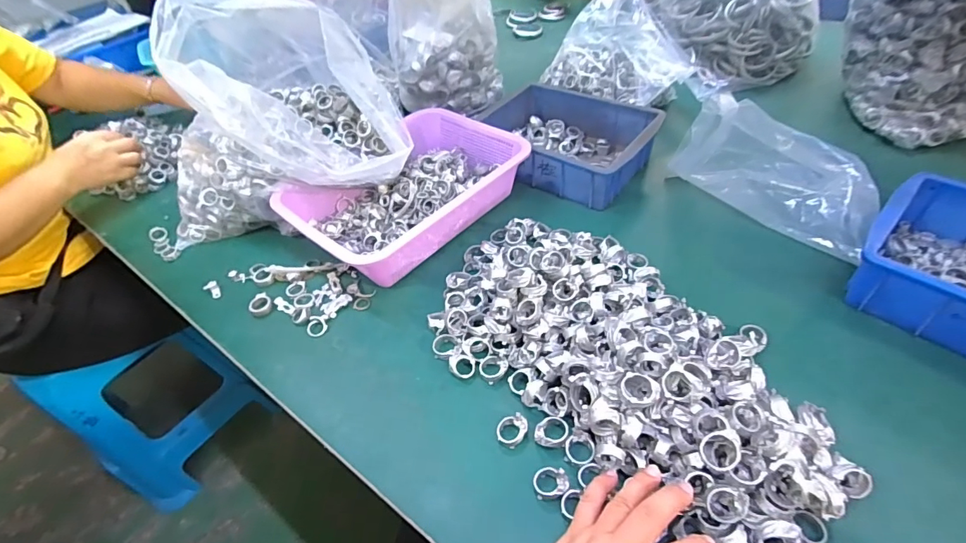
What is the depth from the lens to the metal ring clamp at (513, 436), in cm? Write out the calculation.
Edge pixels: (514, 413), (514, 447)
Real size across the view ≈ 3.1 cm
Size in pixels = 447 - 413 = 34 px
Focal length ≈ 450 px
Depth = focal length × real size / size in pixels = 450 × 3.1 / 34 = 41.0 cm
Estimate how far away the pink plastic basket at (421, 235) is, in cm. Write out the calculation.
Edge pixels: (270, 206), (530, 146)
Real size across the view ≈ 36.7 cm
Size in pixels = √((530 - 270)² + (206 - 146)²) = 267 px
Depth = focal length × real size / size in pixels = 450 × 36.7 / 267 = 61.9 cm
